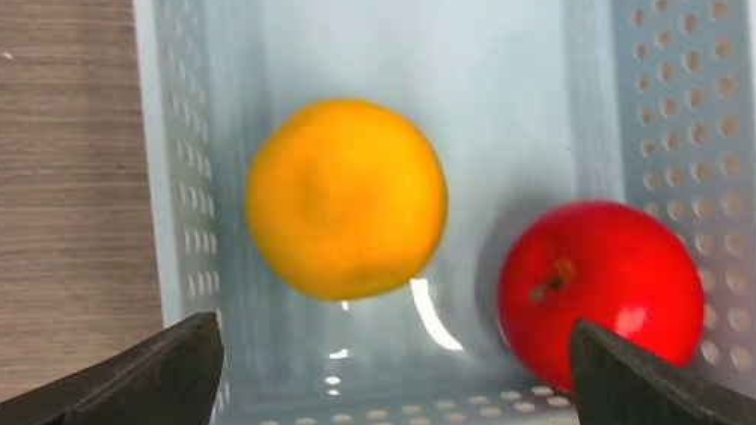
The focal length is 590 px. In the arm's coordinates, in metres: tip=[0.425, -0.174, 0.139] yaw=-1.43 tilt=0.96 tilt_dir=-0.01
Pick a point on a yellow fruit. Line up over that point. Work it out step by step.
Yellow fruit: at (347, 183)
Spot straight below the gripper: (340, 315)
Gap right in the picture ≈ -0.007 m
Gap up in the picture ≈ 0.046 m
Picture right, in the arm's axes = (cos(yaw), sin(yaw)) = (cos(-1.43), sin(-1.43)) = (0.140, -0.990)
Picture up, in the arm's axes = (-sin(yaw), cos(yaw)) = (0.990, 0.140)
Move = gap right · picture right + gap up · picture up = -0.007 · (0.140, -0.990) + 0.046 · (0.990, 0.140) = (0.045, 0.013) m
Goal = tip + move = (0.425, -0.174) + (0.045, 0.013) = (0.470, -0.161) m
Distance to move = √(0.045² + 0.013²) = 0.047 m
Lined up to begin with (within 0.02 m)? 0.047 ≥ 0.02, so no
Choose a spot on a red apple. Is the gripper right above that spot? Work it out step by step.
Red apple: at (601, 262)
Spot straight below the gripper: (340, 315)
Gap right in the picture ≈ 0.088 m
Gap up in the picture ≈ 0.021 m
Picture right, in the arm's axes = (cos(yaw), sin(yaw)) = (cos(-1.43), sin(-1.43)) = (0.140, -0.990)
Picture up, in the arm's axes = (-sin(yaw), cos(yaw)) = (0.990, 0.140)
Move = gap right · picture right + gap up · picture up = 0.088 · (0.140, -0.990) + 0.021 · (0.990, 0.140) = (0.033, -0.084) m
Goal = tip + move = (0.425, -0.174) + (0.033, -0.084) = (0.458, -0.258) m
Distance to move = √(0.033² + (-0.084)²) = 0.090 m
Lined up (within 0.02 m)? 0.090 ≥ 0.02, so no
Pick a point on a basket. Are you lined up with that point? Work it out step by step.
Basket: at (571, 41)
Spot straight below the gripper: (340, 315)
Gap right in the picture ≈ 0.107 m
Gap up in the picture ≈ 0.130 m
Picture right, in the arm's axes = (cos(yaw), sin(yaw)) = (cos(-1.43), sin(-1.43)) = (0.140, -0.990)
Picture up, in the arm's axes = (-sin(yaw), cos(yaw)) = (0.990, 0.140)
Move = gap right · picture right + gap up · picture up = 0.107 · (0.140, -0.990) + 0.130 · (0.990, 0.140) = (0.144, -0.088) m
Goal = tip + move = (0.425, -0.174) + (0.144, -0.088) = (0.569, -0.262) m
Distance to move = √(0.144² + (-0.088)²) = 0.169 m
Lined up (within 0.02 m)? 0.169 ≥ 0.02, so no
